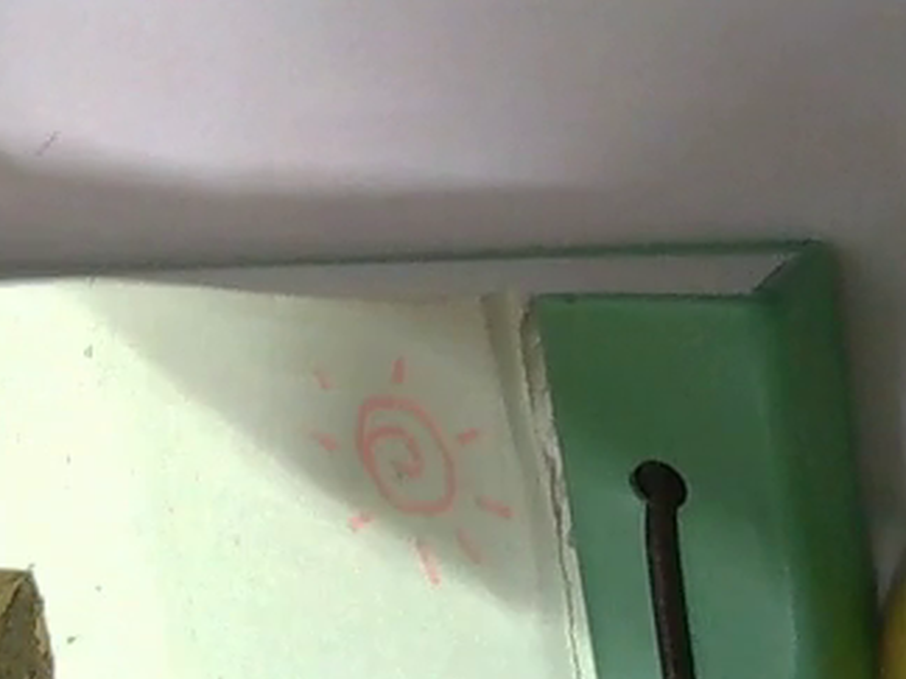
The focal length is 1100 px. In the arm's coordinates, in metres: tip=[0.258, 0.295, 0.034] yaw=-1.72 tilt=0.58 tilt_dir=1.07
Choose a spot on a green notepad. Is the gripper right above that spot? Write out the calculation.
Green notepad: pixel (320, 504)
Where the gripper would land: (492, 595)
Gap right in the image ≈ -0.019 m
Gap up in the image ≈ 0.003 m
Image right, in the arm's axes = (cos(yaw), sin(yaw)) = (cos(-1.72), sin(-1.72)) = (-0.149, -0.989)
Image up, in the arm's axes = (-sin(yaw), cos(yaw)) = (0.989, -0.149)
Move = gap right * image right + gap up * image up = -0.019 * (-0.149, -0.989) + 0.003 * (0.989, -0.149) = (0.006, 0.018) m
Target = tip + move = (0.258, 0.295) + (0.006, 0.018) = (0.264, 0.313) m
Distance to move = sqrt(0.006^2 + 0.018^2) = 0.019 m
Lined up (within 0.02 m)? 0.019 < 0.02, so yes
